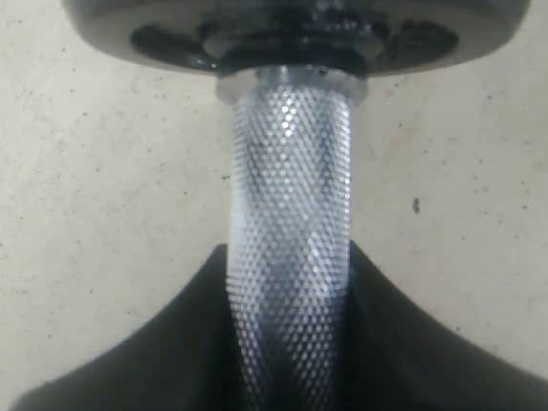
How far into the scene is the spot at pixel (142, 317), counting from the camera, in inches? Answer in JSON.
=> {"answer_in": 6.2}
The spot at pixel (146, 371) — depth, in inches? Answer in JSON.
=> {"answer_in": 2.7}
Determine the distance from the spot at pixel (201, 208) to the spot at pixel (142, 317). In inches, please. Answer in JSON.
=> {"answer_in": 1.6}
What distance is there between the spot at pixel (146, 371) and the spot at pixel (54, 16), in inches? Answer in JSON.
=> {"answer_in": 6.4}
